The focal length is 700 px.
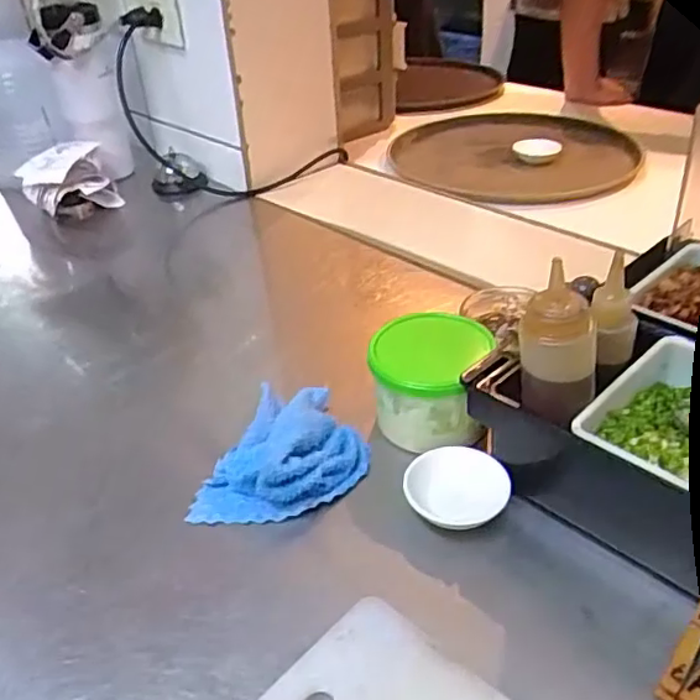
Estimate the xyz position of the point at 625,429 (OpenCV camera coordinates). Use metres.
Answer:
(0.183, 0.053, 0.469)

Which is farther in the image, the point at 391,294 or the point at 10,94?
the point at 10,94

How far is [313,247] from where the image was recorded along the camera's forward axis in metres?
0.987

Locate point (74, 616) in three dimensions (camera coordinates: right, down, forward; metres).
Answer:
(-0.180, 0.175, 0.461)

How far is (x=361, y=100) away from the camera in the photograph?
49.87 inches

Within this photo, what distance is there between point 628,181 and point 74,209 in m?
0.781

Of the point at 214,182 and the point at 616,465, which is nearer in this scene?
the point at 616,465

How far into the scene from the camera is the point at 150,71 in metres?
1.055

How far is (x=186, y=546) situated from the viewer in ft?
1.650

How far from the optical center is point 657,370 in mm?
519

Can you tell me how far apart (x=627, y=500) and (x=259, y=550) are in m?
0.260

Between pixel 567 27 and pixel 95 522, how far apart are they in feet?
4.660

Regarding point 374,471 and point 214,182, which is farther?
point 214,182

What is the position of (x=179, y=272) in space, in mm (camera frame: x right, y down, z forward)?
(-286, -130, 1183)

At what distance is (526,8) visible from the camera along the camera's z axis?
6.938ft

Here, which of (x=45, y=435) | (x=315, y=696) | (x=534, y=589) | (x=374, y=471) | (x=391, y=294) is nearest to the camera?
(x=315, y=696)

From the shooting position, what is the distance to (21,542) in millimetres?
516

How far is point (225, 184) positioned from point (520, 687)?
83.9 cm

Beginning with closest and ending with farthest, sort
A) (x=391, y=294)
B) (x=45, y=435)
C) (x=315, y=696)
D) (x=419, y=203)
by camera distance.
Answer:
(x=315, y=696) < (x=45, y=435) < (x=391, y=294) < (x=419, y=203)

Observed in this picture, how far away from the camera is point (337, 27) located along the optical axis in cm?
121.2

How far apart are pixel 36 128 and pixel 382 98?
22.93 inches

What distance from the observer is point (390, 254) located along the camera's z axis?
838 millimetres

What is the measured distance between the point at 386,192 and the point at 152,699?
74.9 centimetres
